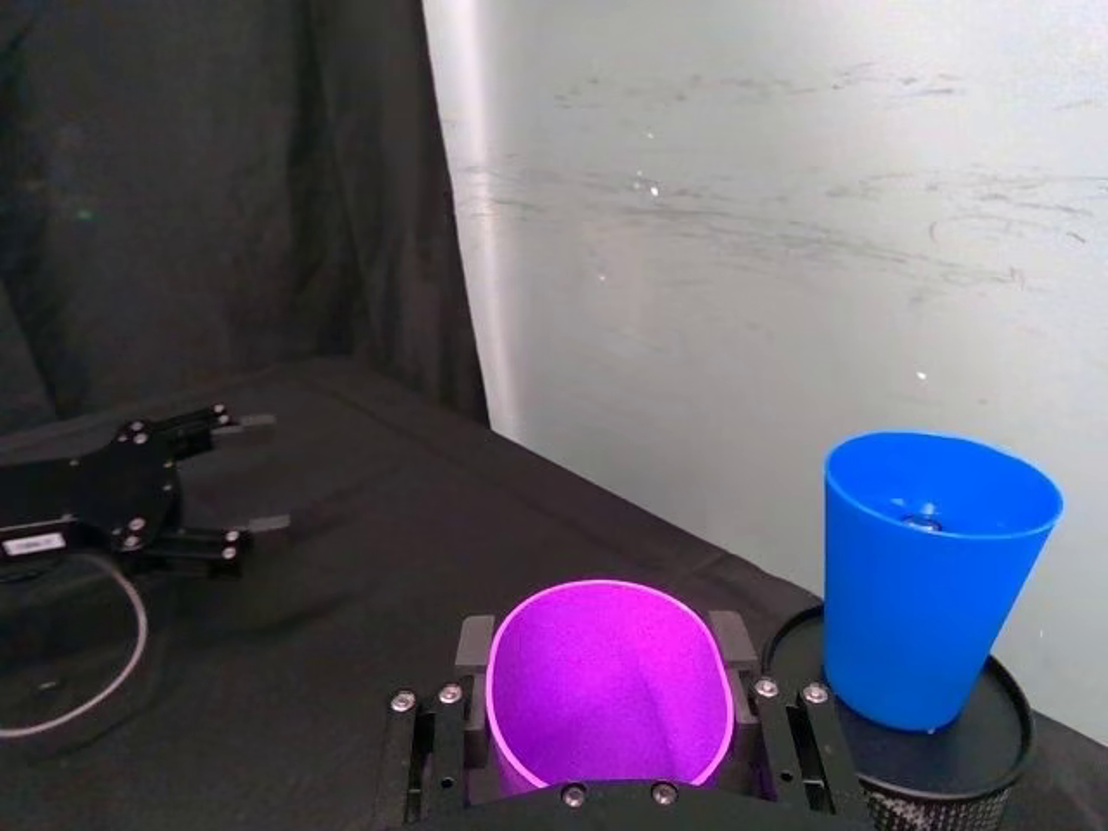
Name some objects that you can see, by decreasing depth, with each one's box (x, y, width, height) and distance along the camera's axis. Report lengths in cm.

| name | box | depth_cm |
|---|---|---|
| black mesh container | [762, 608, 272, 223] | 19.8 |
| blue cup | [824, 433, 239, 298] | 17.6 |

